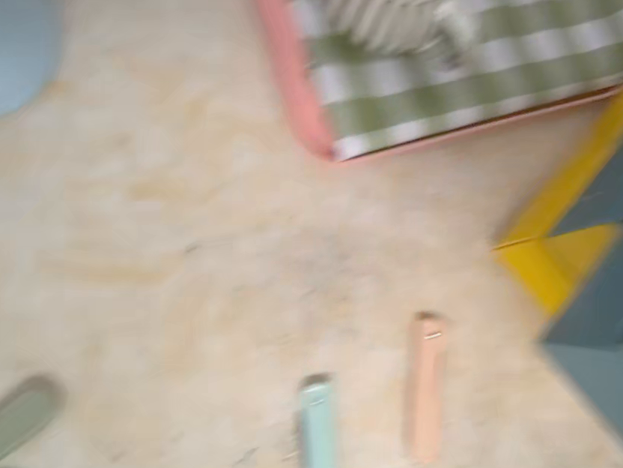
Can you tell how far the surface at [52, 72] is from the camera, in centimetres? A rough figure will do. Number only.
36
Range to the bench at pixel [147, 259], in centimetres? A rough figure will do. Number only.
36
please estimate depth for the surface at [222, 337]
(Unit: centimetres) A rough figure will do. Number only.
36
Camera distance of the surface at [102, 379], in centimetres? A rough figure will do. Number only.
35
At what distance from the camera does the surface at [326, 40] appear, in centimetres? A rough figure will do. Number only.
36
